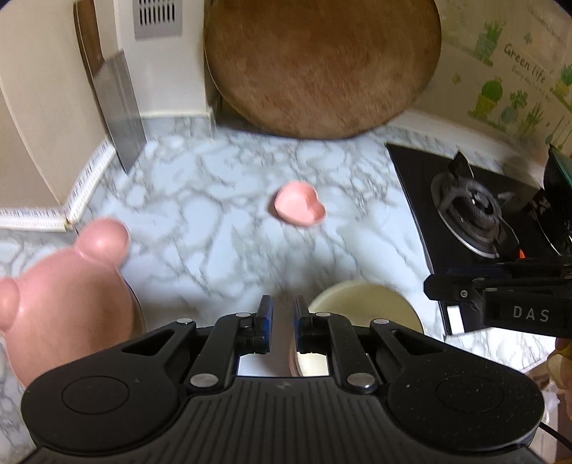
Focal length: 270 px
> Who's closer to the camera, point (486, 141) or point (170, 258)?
point (170, 258)
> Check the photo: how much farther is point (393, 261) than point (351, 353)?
11.0 inches
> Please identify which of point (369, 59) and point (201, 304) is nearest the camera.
point (201, 304)
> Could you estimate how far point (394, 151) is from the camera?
19.6 inches
